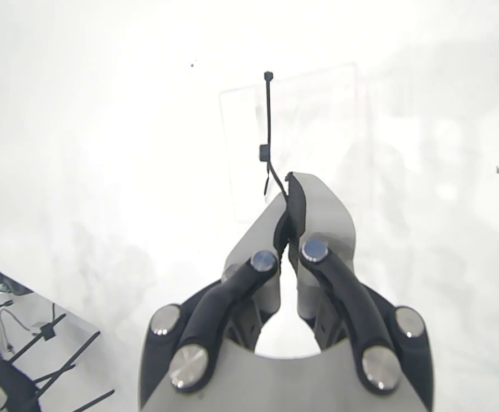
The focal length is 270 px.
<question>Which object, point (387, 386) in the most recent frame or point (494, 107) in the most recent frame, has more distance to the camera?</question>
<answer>Point (494, 107) in the most recent frame</answer>
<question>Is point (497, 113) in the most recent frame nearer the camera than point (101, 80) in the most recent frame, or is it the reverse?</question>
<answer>Point (497, 113) in the most recent frame</answer>
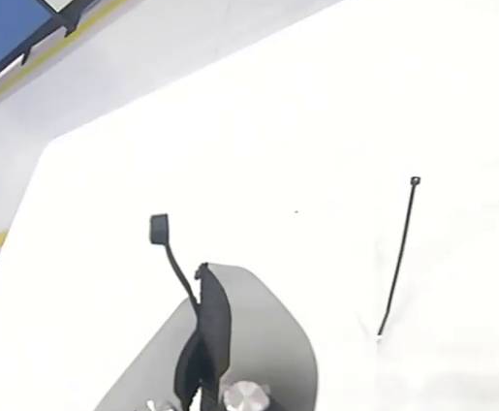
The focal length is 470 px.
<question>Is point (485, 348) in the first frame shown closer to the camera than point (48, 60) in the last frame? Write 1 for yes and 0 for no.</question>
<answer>1</answer>
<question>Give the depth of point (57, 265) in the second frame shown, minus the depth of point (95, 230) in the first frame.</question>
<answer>6.6 inches</answer>
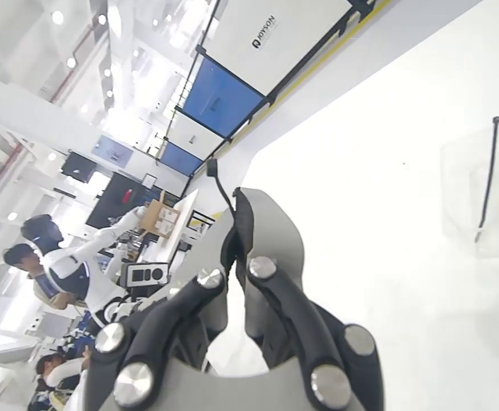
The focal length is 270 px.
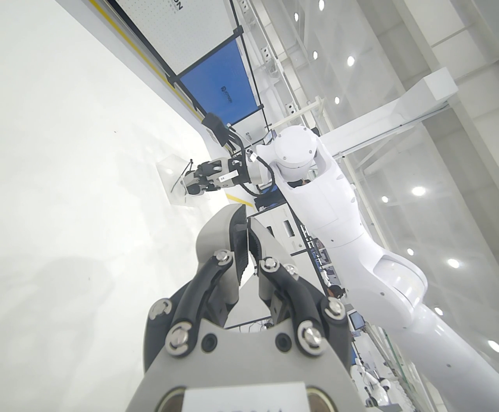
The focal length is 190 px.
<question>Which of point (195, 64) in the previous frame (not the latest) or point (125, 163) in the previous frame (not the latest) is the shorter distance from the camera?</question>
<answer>Point (195, 64) in the previous frame (not the latest)</answer>
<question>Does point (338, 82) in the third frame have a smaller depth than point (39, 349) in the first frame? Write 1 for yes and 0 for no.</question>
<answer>1</answer>
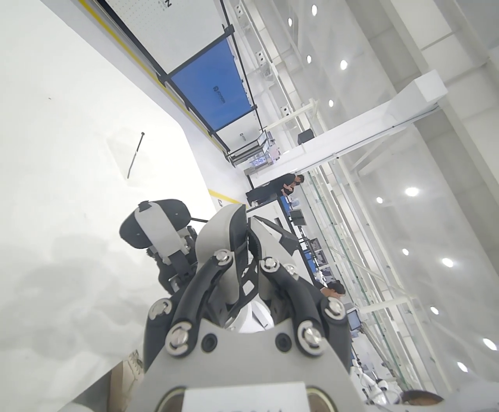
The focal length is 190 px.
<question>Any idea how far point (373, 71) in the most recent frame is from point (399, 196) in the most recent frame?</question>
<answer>~88.0 inches</answer>
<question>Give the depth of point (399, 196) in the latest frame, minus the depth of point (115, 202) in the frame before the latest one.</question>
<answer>120.9 inches</answer>
